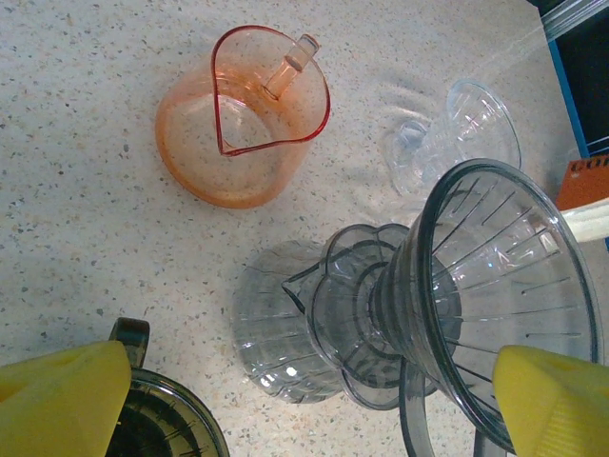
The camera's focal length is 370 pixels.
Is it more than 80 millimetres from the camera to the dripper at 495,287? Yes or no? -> Yes.
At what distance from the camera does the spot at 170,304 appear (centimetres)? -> 23.2 centimetres.
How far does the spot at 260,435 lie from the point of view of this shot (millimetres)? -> 240 millimetres.
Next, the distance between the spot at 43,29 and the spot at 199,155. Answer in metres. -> 0.121 metres.
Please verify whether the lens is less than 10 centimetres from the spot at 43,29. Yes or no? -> No.
